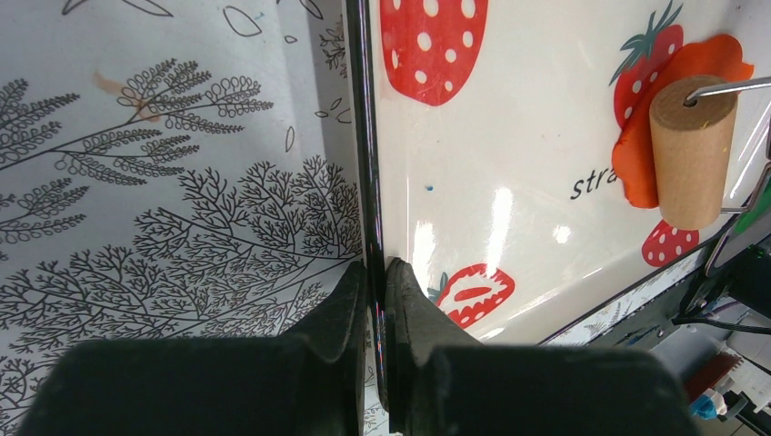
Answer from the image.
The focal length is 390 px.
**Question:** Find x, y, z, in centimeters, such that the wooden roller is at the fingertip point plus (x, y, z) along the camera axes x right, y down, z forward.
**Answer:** (13.7, -6.1, 2.2)

